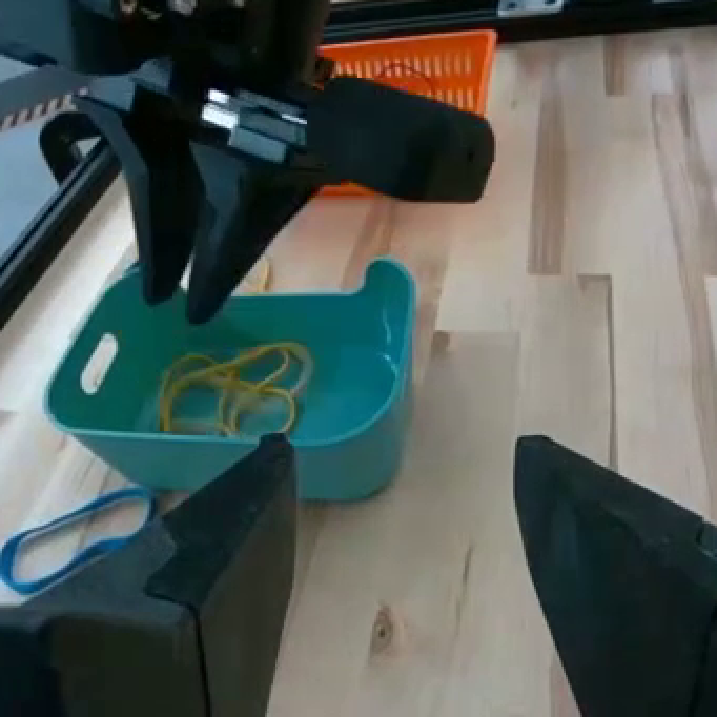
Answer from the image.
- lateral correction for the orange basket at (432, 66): right
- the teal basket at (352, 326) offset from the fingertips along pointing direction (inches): 9
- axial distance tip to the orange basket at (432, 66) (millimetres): 409
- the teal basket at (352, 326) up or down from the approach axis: down
